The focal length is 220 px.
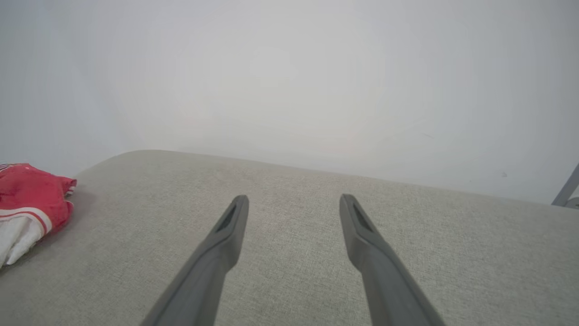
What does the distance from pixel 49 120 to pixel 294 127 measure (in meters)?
0.853

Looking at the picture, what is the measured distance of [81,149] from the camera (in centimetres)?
83.3

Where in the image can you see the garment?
(27, 190)

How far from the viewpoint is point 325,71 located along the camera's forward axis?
1.472 ft

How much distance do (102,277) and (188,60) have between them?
18.89 inches

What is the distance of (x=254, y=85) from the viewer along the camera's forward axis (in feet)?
1.701

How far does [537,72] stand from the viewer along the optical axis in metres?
0.333

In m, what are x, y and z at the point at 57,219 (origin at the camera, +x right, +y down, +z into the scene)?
(-0.313, 0.078, 0.293)

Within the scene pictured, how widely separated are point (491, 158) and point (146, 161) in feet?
2.338

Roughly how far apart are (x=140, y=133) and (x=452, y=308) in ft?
2.966

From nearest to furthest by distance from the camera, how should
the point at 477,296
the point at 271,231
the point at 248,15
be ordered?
the point at 477,296 < the point at 271,231 < the point at 248,15

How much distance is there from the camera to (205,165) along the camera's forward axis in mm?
445

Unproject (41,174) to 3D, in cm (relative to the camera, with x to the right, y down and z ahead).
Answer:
(-36.6, 1.9, 31.9)

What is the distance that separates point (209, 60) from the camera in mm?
522

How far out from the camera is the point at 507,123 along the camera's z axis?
383 millimetres

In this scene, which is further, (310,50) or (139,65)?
(139,65)

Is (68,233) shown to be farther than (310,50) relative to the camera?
No

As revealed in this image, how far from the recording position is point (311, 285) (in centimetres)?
21.2
